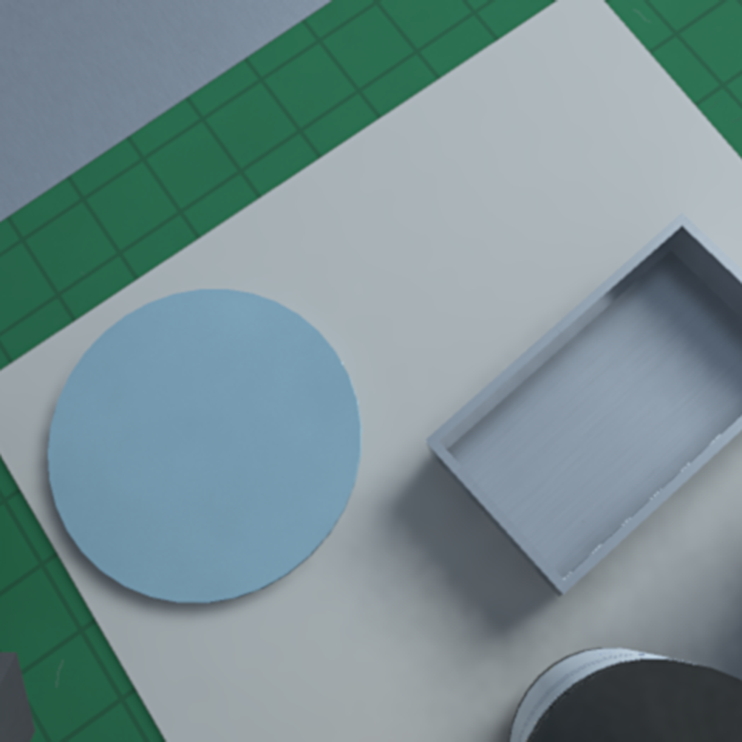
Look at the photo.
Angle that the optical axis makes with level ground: 74°
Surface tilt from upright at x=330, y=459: 90°
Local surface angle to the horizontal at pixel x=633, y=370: 0°
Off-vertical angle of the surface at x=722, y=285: 0°
